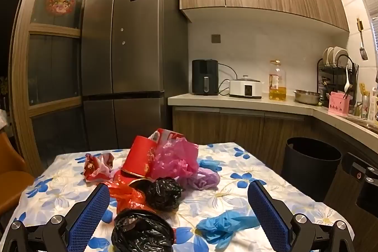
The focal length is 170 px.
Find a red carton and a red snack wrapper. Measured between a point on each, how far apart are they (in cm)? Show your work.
Red carton: at (141, 160), depth: about 34.9 cm
Red snack wrapper: at (97, 166), depth: about 39.6 cm
Gap in the image plane: about 13.0 cm
Depth gap = 39.6 - 34.9 = 4.7 cm
Total distance = sqrt(gap in the image plane^2 + depth gap^2) = sqrt(13.0^2 + 4.7^2) = 13.8 cm
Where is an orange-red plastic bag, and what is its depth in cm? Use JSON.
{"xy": [128, 197], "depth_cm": 26.1}
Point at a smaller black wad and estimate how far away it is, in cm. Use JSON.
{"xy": [164, 192], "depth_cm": 28.2}
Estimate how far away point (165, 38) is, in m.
0.970
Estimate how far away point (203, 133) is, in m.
1.134
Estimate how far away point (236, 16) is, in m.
1.152
